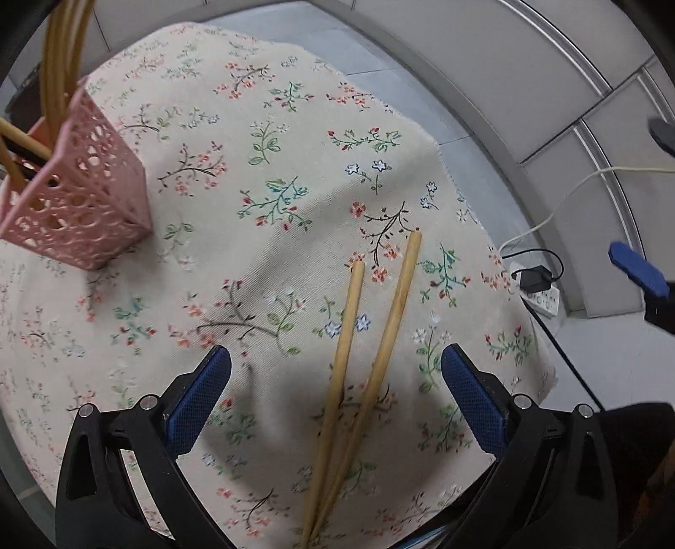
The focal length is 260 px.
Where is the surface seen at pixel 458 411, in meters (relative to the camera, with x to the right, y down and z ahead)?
(0.086, 0.097, 0.153)

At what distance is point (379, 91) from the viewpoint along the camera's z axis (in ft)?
1.753

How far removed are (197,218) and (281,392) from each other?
12.3cm

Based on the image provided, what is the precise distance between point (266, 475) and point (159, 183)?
216mm

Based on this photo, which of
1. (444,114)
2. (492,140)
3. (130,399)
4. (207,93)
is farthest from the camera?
(444,114)

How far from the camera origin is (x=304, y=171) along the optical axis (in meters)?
0.167

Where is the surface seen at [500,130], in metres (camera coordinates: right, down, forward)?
(0.380, -0.337, 0.447)

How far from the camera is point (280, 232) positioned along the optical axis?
0.149 metres

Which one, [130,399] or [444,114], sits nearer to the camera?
[130,399]

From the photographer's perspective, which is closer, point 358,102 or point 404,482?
point 404,482

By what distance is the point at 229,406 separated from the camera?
133mm

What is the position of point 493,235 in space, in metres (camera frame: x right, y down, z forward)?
(0.349, -0.090, 0.502)

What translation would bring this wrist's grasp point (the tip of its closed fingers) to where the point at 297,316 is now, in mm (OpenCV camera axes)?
(-24, -11, 21)

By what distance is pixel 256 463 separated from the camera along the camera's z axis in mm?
128

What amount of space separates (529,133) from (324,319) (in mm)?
581

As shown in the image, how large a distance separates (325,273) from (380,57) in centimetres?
79.6

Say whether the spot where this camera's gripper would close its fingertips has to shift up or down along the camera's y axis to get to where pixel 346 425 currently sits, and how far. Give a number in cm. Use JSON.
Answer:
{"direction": "down", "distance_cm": 5.8}

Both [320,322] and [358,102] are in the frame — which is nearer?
[320,322]

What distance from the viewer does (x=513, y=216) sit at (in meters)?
0.525

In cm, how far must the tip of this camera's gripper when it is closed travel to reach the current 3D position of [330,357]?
2.4

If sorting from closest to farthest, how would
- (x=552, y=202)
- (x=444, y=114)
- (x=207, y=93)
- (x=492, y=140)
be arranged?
(x=207, y=93), (x=552, y=202), (x=492, y=140), (x=444, y=114)

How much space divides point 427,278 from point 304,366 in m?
0.097

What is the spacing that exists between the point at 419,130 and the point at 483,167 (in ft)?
1.648

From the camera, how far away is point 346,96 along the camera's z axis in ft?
0.614

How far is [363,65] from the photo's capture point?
55.3 cm

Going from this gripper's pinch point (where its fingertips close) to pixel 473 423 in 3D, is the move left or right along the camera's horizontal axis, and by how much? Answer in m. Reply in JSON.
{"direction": "right", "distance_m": 0.051}

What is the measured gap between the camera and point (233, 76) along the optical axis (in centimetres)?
17.4
